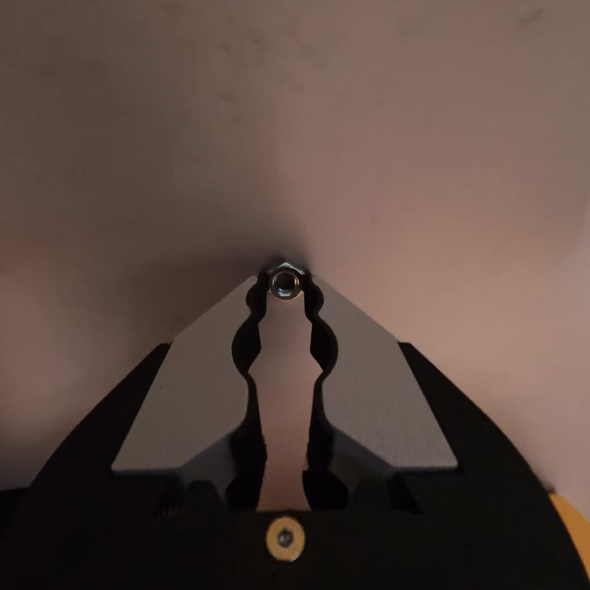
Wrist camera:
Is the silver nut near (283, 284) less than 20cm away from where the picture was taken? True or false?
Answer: True.
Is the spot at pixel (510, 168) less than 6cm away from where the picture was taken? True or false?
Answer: False.
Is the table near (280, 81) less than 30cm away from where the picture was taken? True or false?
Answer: True.
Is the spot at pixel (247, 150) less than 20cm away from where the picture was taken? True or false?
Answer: True.
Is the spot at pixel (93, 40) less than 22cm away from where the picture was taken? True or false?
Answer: True.
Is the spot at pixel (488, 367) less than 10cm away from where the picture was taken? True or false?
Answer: False.
